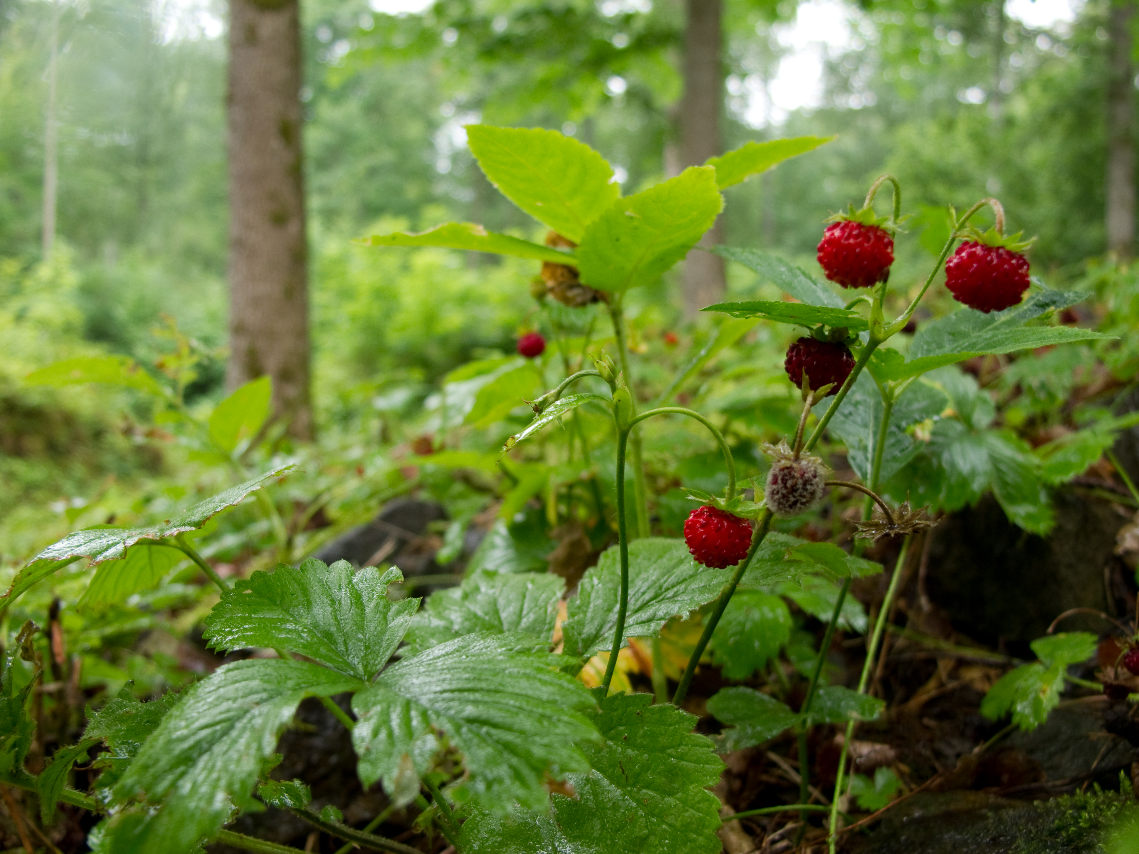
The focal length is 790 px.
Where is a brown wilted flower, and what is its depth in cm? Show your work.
Location: (895, 524)
Edge pixels: (858, 530), (934, 519)
Size in the image = sqrt((934 - 858)**2 + (530 - 519)**2) = 77 px
True size ~ 1.1 cm
Depth = focal length * true size / size in the image = 790 * 1.1 / 77 = 11.3 cm
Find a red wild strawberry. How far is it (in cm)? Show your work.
Location: (986, 276)
Edge pixels: (945, 269), (1028, 282)
Size in the image = sqrt((1028 - 945)**2 + (282 - 269)**2) = 84 px
True size ~ 1.3 cm
Depth = focal length * true size / size in the image = 790 * 1.3 / 84 = 12.2 cm
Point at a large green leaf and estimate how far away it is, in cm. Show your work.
Location: (475, 718)
Edge pixels: (357, 715), (587, 718)
Size in the image = sqrt((587 - 357)**2 + (718 - 715)**2) = 230 px
True size ~ 2.9 cm
Depth = focal length * true size / size in the image = 790 * 2.9 / 230 = 10.0 cm
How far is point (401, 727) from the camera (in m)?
0.099
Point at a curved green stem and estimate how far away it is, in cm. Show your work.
Location: (624, 560)
Edge pixels: (606, 690), (624, 430)
Size in the image = sqrt((624 - 606)**2 + (690 - 430)**2) = 261 px
True size ~ 4.0 cm
Depth = focal length * true size / size in the image = 790 * 4.0 / 261 = 12.1 cm
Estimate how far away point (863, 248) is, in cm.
12.1
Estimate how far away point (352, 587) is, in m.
0.127
